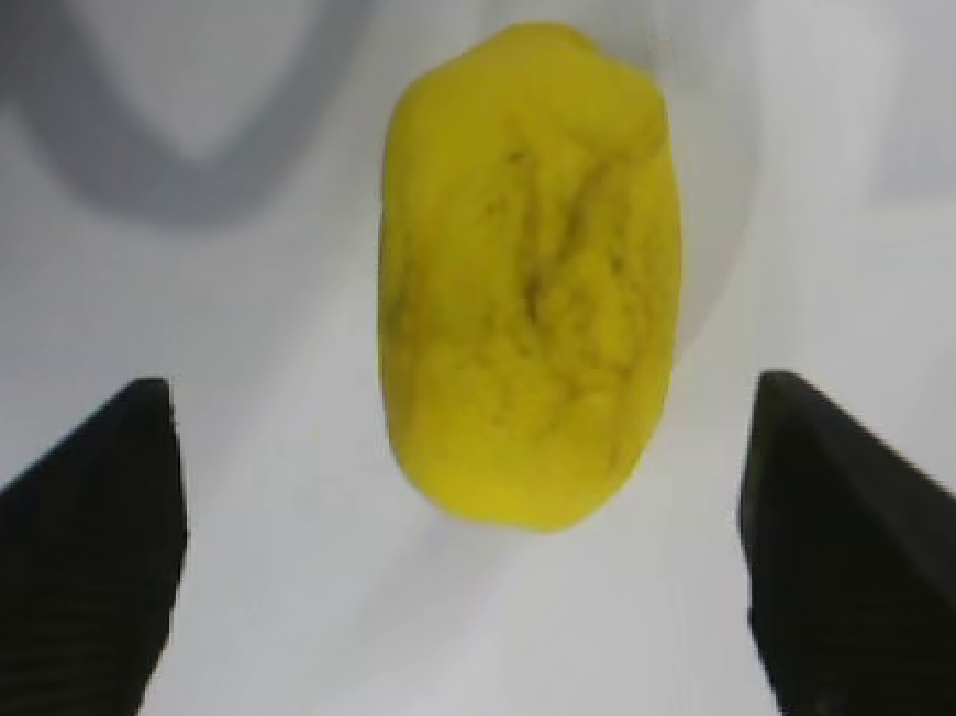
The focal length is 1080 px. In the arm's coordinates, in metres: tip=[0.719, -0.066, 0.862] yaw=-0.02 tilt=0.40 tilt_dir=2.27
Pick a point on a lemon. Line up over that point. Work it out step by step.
Lemon: pixel (528, 275)
Spot straight below the gripper: (488, 405)
Offset right in the image ≈ 0.005 m
Offset up in the image ≈ 0.016 m
Image right, in the arm's axes = (cos(yaw), sin(yaw)) = (cos(-0.02), sin(-0.02)) = (1.000, -0.020)
Image up, in the arm's axes = (-sin(yaw), cos(yaw)) = (0.020, 1.000)
Move = offset right × image right + offset up × image up = 0.005 × (1.000, -0.020) + 0.016 × (0.020, 1.000) = (0.005, 0.016) m
Goal = tip + move = (0.719, -0.066) + (0.005, 0.016) = (0.724, -0.050) m
Distance to move = √(0.005² + 0.016²) = 0.017 m
Lined up before the move (within 0.02 m)? 0.017 < 0.02, so yes
